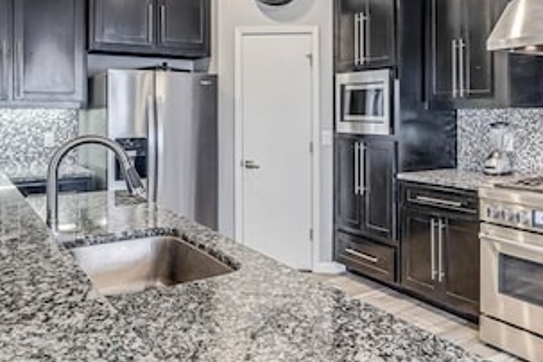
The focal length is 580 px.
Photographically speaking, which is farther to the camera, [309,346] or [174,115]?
[174,115]

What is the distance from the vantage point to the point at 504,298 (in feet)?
10.1

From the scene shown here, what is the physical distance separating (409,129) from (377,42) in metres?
0.71

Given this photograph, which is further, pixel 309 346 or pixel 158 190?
pixel 158 190

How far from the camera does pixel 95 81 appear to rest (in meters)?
4.75

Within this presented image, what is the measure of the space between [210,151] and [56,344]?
413cm

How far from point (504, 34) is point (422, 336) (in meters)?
2.51

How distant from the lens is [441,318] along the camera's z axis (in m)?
3.75

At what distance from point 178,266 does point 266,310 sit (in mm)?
822

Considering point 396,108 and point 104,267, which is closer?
point 104,267

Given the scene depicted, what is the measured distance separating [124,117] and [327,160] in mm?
1574

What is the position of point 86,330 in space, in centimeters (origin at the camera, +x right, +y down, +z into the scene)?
(-23, 19, 83)

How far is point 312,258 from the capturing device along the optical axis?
193 inches

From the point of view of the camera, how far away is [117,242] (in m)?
2.02

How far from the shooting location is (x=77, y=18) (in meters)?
4.71

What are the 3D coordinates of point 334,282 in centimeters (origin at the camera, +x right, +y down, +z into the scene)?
(51, 79, 463)

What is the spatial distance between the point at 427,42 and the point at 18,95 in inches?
118

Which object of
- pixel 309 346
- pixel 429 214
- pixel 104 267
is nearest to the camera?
pixel 309 346

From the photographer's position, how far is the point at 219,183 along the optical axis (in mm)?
5033

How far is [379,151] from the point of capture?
13.9 ft

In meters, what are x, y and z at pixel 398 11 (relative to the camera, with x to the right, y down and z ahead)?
(0.91, -1.22, 3.96)

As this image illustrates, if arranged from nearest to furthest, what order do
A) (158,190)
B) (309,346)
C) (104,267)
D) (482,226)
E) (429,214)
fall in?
(309,346)
(104,267)
(482,226)
(429,214)
(158,190)

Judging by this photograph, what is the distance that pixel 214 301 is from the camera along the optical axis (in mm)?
1335
